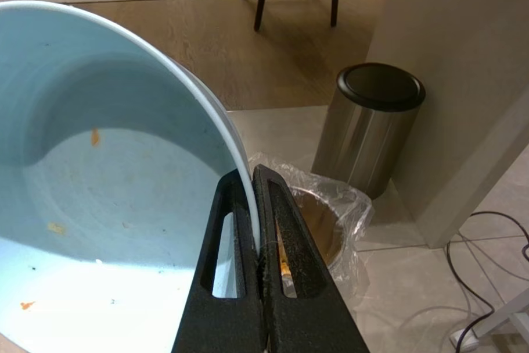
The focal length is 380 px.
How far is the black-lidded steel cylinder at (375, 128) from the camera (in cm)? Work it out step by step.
True span ≈ 19.6 cm
Edge pixels: (328, 108), (404, 141)
Span in pixels = √((404 - 328)² + (141 - 108)²) = 83 px
Distance from the camera = focal length · true span / span in pixels = 380 · 19.6 / 83 = 89.7 cm
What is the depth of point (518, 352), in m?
0.78
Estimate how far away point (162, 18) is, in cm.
188.4
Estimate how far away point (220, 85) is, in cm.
148.2
